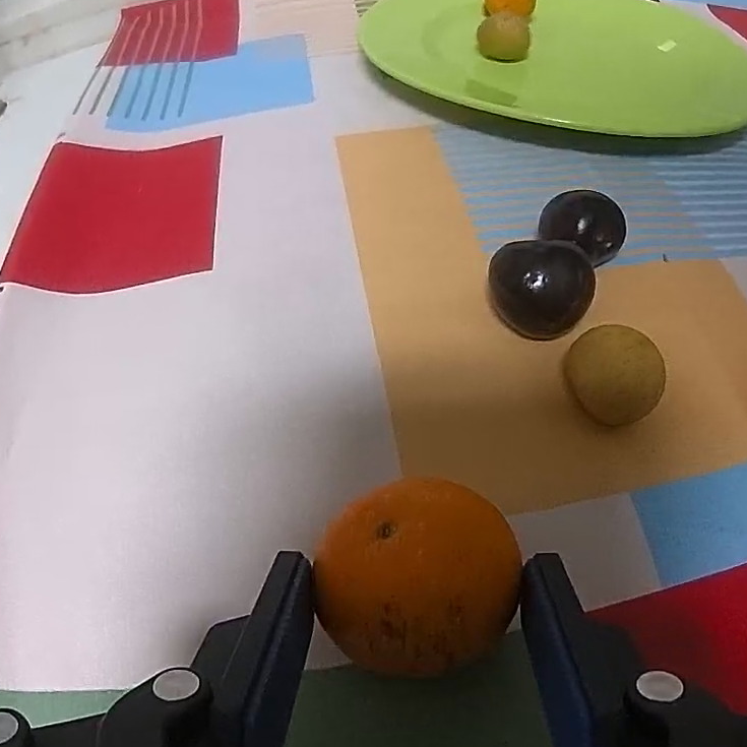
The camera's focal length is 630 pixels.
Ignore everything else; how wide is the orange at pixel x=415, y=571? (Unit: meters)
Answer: 0.038 m
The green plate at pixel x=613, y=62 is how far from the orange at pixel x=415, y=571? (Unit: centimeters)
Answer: 30.8 cm
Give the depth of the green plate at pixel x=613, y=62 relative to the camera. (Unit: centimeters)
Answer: 29.4 cm
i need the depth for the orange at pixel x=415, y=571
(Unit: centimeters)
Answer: 10.7 cm
